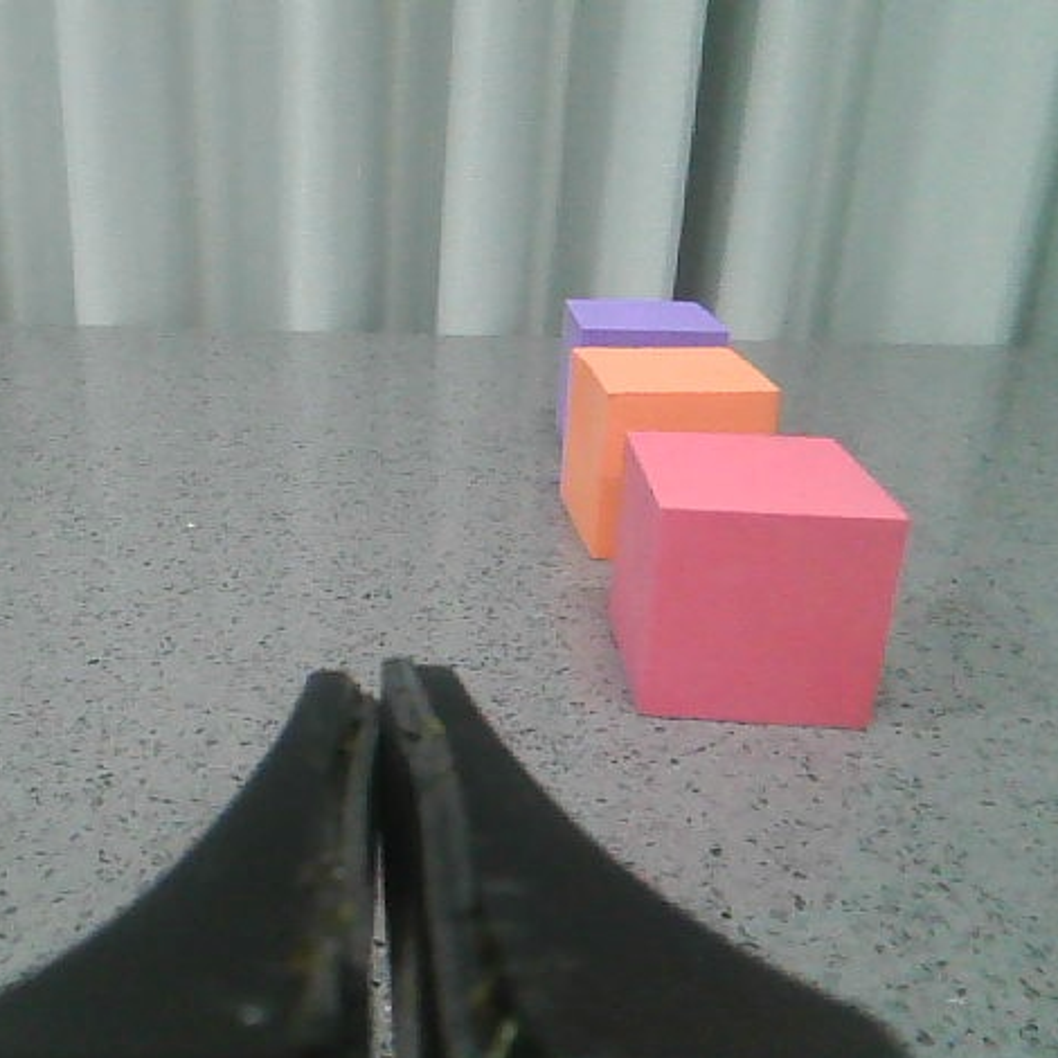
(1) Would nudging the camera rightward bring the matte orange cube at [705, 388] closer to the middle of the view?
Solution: yes
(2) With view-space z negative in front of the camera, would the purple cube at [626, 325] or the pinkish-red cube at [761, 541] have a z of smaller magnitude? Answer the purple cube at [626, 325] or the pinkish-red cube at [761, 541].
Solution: the pinkish-red cube
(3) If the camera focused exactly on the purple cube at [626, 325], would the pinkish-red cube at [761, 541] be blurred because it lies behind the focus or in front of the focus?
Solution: in front of the focus
